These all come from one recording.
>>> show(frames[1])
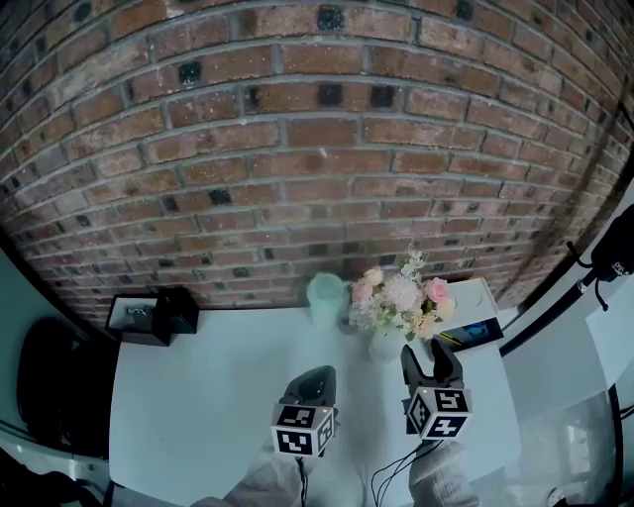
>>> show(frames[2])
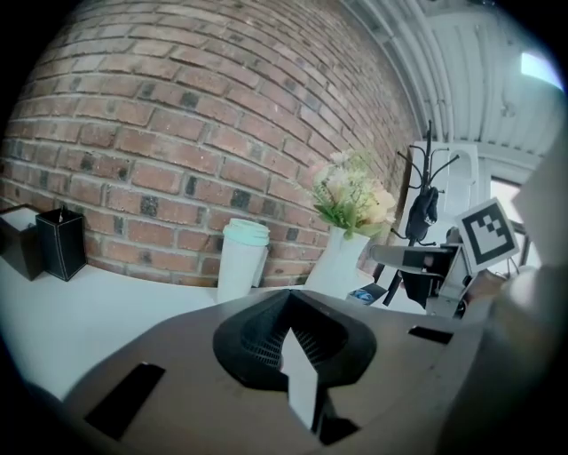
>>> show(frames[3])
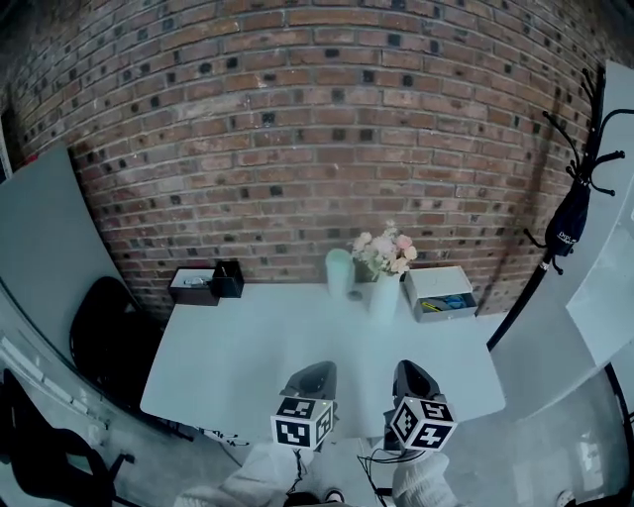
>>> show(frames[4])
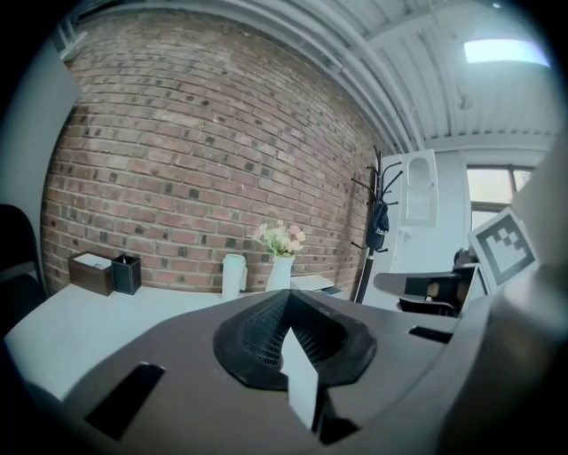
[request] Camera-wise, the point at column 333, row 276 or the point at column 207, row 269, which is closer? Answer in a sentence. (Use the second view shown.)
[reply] Between the point at column 333, row 276 and the point at column 207, row 269, the one more in the foreground is the point at column 333, row 276.
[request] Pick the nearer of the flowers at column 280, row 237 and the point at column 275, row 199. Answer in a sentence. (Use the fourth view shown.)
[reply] The nearer to the camera, of the flowers at column 280, row 237 and the point at column 275, row 199, is the flowers at column 280, row 237.
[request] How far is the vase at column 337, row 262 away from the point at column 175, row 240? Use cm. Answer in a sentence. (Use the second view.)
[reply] A straight line from the vase at column 337, row 262 to the point at column 175, row 240 would be 34.0 centimetres long.
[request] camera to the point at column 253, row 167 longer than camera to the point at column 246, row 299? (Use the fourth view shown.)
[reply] yes
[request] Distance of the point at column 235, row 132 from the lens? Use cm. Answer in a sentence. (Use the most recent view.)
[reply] The range from the camera to the point at column 235, row 132 is 51.6 centimetres.
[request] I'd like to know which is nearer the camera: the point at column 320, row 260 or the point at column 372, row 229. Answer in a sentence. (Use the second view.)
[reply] Weighing the point at column 320, row 260 against the point at column 372, row 229 for camera distance, the nearer is the point at column 372, row 229.
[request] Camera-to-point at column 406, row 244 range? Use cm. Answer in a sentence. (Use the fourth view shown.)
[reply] Measured from the camera, the point at column 406, row 244 is 92.5 centimetres away.
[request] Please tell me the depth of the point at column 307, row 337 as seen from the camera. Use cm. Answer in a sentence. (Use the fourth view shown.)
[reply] Along the camera's viewing axis, the point at column 307, row 337 is 8.1 centimetres out.
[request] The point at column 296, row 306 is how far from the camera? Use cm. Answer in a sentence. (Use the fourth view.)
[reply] Along the camera's viewing axis, the point at column 296, row 306 is 9.5 centimetres out.
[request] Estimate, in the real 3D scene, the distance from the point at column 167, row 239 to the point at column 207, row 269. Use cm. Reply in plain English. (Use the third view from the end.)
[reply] Straight-line distance, the point at column 167, row 239 to the point at column 207, row 269: 12.0 centimetres.
